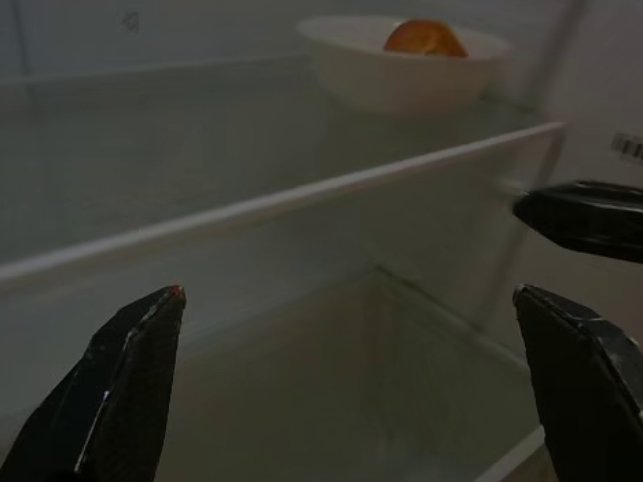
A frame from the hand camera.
Camera-to-spot at pixel <561, 441> range? Reply in plain English. About 8.6 cm.
In this picture, how far from the camera is the spot at pixel <542, 131>? Reply in plain English. The spot at pixel <542, 131> sits about 40.3 cm away.
Give me the depth of the spot at pixel <484, 324>. Reply in plain English. Depth: 53.8 cm.
hey which is further back, the spot at pixel <142, 468> or the spot at pixel <511, 271>
Reply in plain English. The spot at pixel <511, 271> sits farther back.
Compute the depth of the spot at pixel <297, 301> in camera coordinates. Reply in plain English. It's roughly 57.1 cm from the lens.
Can you tell how far the spot at pixel <85, 473> is from the camera? Reply in plain English. 6.4 cm or so.
